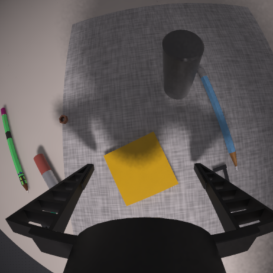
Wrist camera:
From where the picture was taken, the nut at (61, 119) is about 0.182m away.
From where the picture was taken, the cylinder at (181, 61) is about 0.094m away.
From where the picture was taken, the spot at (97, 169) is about 0.170m away.
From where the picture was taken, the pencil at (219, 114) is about 0.148m away.
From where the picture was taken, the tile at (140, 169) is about 0.158m away.
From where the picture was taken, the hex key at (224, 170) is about 0.144m away.
